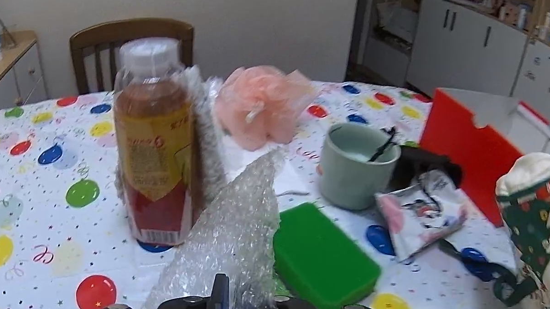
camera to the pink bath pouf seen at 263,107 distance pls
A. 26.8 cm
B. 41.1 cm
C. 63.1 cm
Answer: B. 41.1 cm
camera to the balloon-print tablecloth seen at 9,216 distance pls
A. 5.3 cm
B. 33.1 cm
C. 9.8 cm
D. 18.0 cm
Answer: B. 33.1 cm
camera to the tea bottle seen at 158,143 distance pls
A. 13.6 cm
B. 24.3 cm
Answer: B. 24.3 cm
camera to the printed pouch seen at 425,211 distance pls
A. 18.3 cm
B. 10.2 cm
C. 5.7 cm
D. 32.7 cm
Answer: D. 32.7 cm
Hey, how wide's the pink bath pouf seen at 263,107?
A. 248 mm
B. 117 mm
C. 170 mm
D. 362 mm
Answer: B. 117 mm
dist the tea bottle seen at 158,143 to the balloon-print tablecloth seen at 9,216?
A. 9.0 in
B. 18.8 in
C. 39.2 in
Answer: A. 9.0 in
